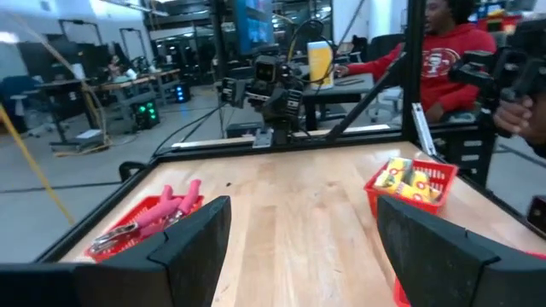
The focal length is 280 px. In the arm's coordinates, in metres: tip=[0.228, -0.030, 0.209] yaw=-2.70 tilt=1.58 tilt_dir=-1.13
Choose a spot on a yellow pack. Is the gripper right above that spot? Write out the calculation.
Yellow pack: pixel (398, 166)
Going straight down, the gripper lands: below the picture
Error right in the picture ~ 0.183 m
Error up in the picture ~ 0.334 m
Picture right, in the arm's axes = (cos(yaw), sin(yaw)) = (cos(-2.70), sin(-2.70)) = (-0.904, -0.427)
Picture up, in the arm's axes = (-sin(yaw), cos(yaw)) = (0.427, -0.904)
Move = error right * picture right + error up * picture up = 0.183 * (-0.904, -0.427) + 0.334 * (0.427, -0.904) = (-0.023, -0.380) m
New position = tip + move = (0.228, -0.030) + (-0.023, -0.380) = (0.205, -0.410) m
Distance to move = sqrt((-0.023)**2 + (-0.380)**2) = 0.381 m
Lined up (within 0.02 m)? 0.381 >= 0.02, so no
